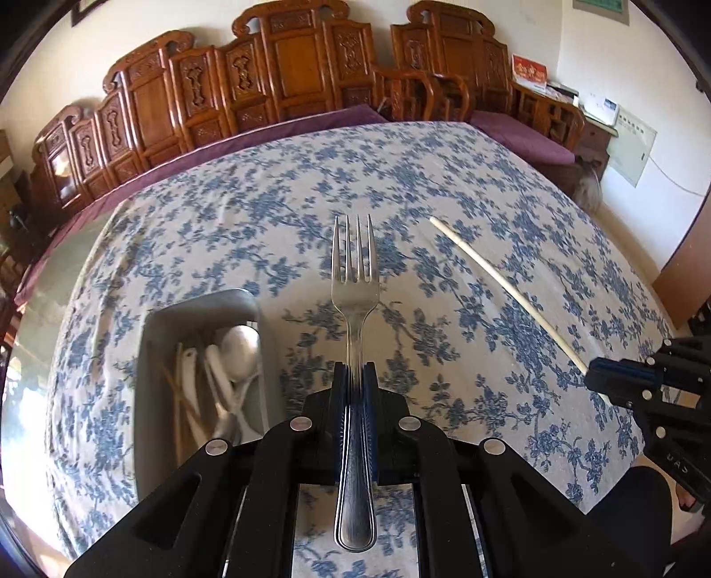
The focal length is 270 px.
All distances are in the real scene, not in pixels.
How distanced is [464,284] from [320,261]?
0.160 meters

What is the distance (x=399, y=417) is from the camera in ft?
0.288

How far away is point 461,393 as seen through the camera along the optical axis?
0.209 metres

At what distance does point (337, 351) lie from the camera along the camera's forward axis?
239mm

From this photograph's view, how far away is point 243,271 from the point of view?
303 millimetres

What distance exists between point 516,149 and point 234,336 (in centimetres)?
103.7

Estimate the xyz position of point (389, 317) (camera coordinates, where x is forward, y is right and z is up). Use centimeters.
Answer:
(25.6, 3.2, -1.4)

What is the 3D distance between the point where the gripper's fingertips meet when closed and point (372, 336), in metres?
0.116

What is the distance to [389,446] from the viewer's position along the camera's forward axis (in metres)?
0.076

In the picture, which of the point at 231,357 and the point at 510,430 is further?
the point at 231,357

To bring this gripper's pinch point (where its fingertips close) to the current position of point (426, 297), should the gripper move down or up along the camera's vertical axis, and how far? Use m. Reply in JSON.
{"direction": "up", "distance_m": 0.040}

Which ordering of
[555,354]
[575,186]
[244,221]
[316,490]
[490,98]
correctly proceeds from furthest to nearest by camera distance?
[490,98] → [575,186] → [244,221] → [555,354] → [316,490]

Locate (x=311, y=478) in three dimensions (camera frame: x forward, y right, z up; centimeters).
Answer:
(6.7, -1.3, -5.1)

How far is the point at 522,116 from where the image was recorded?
101.7cm

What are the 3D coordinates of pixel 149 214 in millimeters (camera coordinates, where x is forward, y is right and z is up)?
(416, -415, 177)

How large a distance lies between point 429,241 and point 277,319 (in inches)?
7.72

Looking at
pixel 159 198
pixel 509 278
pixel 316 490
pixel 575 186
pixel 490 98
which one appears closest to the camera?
pixel 316 490

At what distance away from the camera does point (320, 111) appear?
1011mm

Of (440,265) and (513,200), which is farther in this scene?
(513,200)

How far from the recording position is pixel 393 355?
233 mm

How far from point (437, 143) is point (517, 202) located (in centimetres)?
24.2

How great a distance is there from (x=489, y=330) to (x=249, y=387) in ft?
0.745

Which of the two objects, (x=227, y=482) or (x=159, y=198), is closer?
(x=227, y=482)

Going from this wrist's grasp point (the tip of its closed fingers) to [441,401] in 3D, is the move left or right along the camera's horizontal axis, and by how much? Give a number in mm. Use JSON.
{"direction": "right", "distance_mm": 70}

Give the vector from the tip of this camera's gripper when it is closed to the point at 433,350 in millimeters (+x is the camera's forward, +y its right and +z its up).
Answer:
(104, 70, -8)

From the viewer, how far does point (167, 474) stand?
0.508 ft

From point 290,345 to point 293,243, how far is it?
0.138 m
